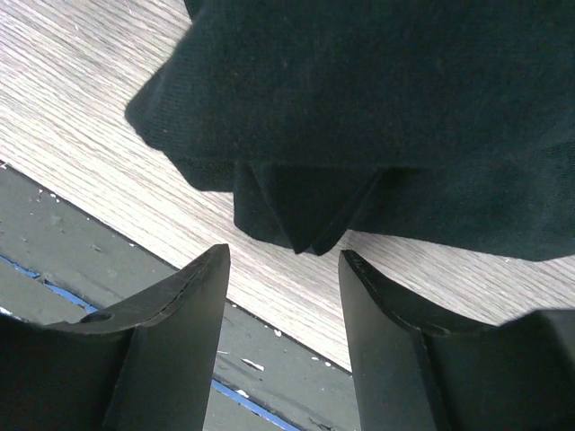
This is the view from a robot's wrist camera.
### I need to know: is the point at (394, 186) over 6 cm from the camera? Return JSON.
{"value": true}

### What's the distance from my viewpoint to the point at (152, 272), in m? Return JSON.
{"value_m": 0.186}

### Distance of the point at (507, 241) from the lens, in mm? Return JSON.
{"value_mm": 123}

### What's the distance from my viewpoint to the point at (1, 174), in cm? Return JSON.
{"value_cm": 18.2}

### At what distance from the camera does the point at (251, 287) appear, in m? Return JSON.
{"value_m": 0.174}

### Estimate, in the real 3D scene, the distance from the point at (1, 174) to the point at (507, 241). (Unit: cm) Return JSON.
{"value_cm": 23.7}

